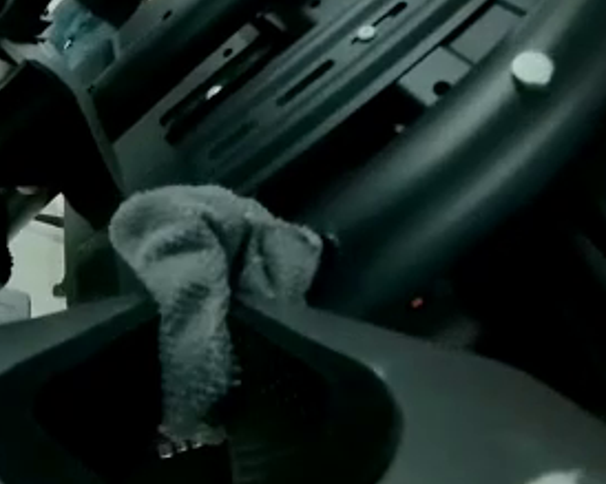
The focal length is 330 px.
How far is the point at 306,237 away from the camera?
0.122 m

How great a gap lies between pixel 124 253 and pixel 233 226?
36mm

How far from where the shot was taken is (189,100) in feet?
1.001

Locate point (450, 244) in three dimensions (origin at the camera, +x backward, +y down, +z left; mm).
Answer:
(-112, 2, -47)

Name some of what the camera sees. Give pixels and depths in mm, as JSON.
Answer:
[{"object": "cloth", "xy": [211, 248], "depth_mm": 102}]

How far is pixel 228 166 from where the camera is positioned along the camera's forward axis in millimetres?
195

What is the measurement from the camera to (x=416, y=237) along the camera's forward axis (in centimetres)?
11.1

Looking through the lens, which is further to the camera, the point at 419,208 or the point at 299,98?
the point at 299,98

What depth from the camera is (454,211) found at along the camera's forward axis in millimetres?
109

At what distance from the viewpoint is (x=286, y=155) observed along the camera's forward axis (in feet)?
0.609

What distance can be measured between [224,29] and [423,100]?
0.510ft

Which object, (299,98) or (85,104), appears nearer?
(85,104)

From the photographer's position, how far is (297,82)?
0.631 feet

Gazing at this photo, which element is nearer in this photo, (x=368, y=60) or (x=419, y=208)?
(x=419, y=208)

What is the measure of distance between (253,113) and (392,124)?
0.279ft

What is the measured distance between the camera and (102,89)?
21.0 centimetres

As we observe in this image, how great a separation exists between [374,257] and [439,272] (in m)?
0.025

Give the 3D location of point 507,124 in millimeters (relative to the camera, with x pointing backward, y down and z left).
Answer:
(-103, -32, -68)
